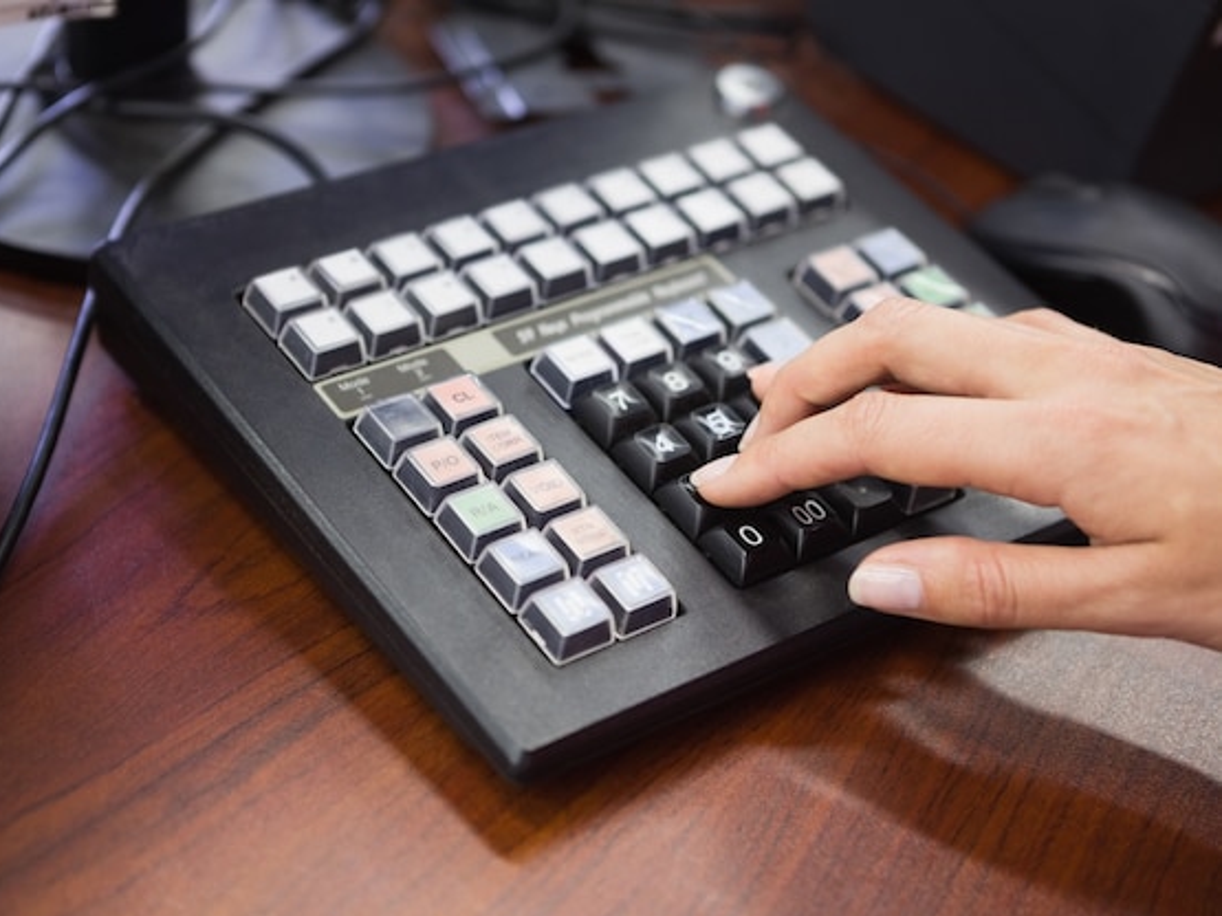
What's the keyboard key at 569,622's width? Measure in centimeters. Roughly is fine. Leave out the unit.
Answer: 2
Please determine how far apart the keyboard key at 569,622 and the cash register keyboard at 551,404 are. Measure in centimeters. Roughly is fine. Leave out the unit.
Answer: 7
